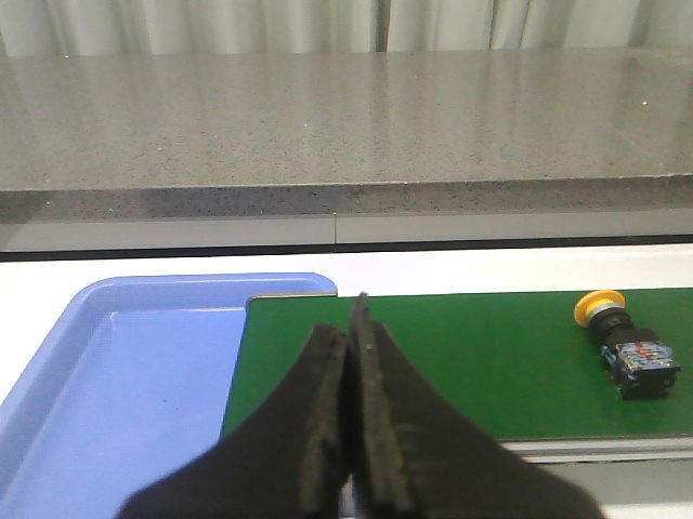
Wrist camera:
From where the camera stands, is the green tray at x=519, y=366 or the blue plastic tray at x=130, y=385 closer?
the green tray
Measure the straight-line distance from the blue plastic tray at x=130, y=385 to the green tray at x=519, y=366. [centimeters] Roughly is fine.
33 cm
